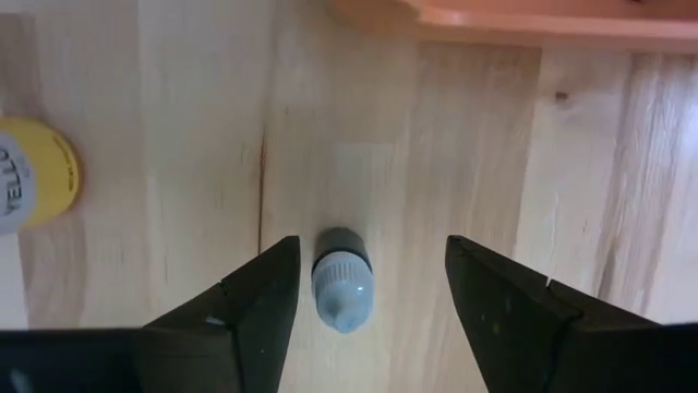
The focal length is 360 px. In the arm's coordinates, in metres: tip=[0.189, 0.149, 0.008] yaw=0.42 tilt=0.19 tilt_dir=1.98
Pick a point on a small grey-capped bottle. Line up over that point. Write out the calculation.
Small grey-capped bottle: pixel (340, 276)
Where the gripper would land: (376, 236)
Offset right in the picture ≈ -0.012 m
Offset up in the picture ≈ 0.000 m
Picture right, in the arm's axes = (cos(yaw), sin(yaw)) = (cos(0.42), sin(0.42)) = (0.913, 0.408)
Picture up, in the arm's axes = (-sin(yaw), cos(yaw)) = (-0.408, 0.913)
Move = offset right × picture right + offset up × picture up = -0.012 × (0.913, 0.408) + 0.000 × (-0.408, 0.913) = (-0.011, -0.005) m
New position = tip + move = (0.189, 0.149) + (-0.011, -0.005) = (0.178, 0.144) m
Distance to move = √((-0.011)² + (-0.005)²) = 0.012 m
Lined up to begin with (within 0.02 m)? 0.012 < 0.02, so yes
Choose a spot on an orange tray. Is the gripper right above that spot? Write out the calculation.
Orange tray: pixel (524, 16)
Where the gripper would land: (376, 236)
Offset right in the picture ≈ 0.024 m
Offset up in the picture ≈ 0.059 m
Picture right, in the arm's axes = (cos(yaw), sin(yaw)) = (cos(0.42), sin(0.42)) = (0.913, 0.408)
Picture up, in the arm's axes = (-sin(yaw), cos(yaw)) = (-0.408, 0.913)
Move = offset right × picture right + offset up × picture up = 0.024 × (0.913, 0.408) + 0.059 × (-0.408, 0.913) = (-0.002, 0.064) m
New position = tip + move = (0.189, 0.149) + (-0.002, 0.064) = (0.187, 0.213) m
Distance to move = √((-0.002)² + 0.064²) = 0.064 m
Lined up (within 0.02 m)? 0.064 ≥ 0.02, so no
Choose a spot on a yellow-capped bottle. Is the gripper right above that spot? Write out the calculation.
Yellow-capped bottle: pixel (32, 187)
Where the gripper would land: (376, 236)
Offset right in the picture ≈ -0.097 m
Offset up in the picture ≈ 0.023 m
Picture right, in the arm's axes = (cos(yaw), sin(yaw)) = (cos(0.42), sin(0.42)) = (0.913, 0.408)
Picture up, in the arm's axes = (-sin(yaw), cos(yaw)) = (-0.408, 0.913)
Move = offset right × picture right + offset up × picture up = -0.097 × (0.913, 0.408) + 0.023 × (-0.408, 0.913) = (-0.098, -0.019) m
New position = tip + move = (0.189, 0.149) + (-0.098, -0.019) = (0.091, 0.130) m
Distance to move = √((-0.098)² + (-0.019)²) = 0.100 m
Lined up (within 0.02 m)? 0.100 ≥ 0.02, so no
